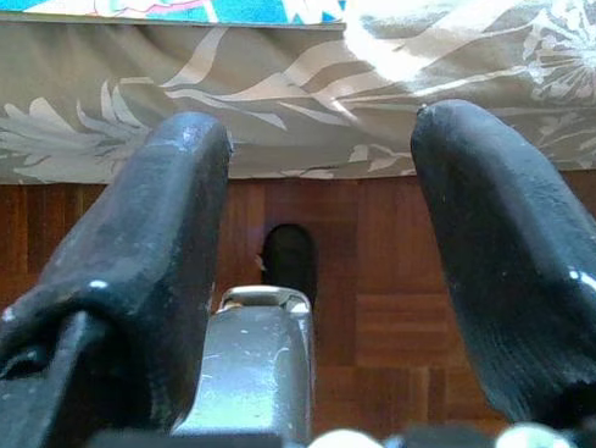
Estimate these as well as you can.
Give me the depth of point x=316, y=50. Tell me briefly.
About 257 mm.
Work out how far point x=316, y=50 is from point x=234, y=68. Tell me briefly.
Approximately 50 mm.
does the camera sit more than 40 mm from point x=180, y=221
(Y/N)
Y
From this vantage point, how far off is point x=1, y=49? Answer in a sentence.
I'd estimate 279 mm.
which one closer to camera, point x=165, y=60 or point x=517, y=137? Answer in a sentence.
Point x=517, y=137 is nearer.
Distance of point x=258, y=198 from camera < 370 mm? (Y/N)
N
Camera-to-point x=234, y=68 range? Tell me briefly.
276 mm, roughly.
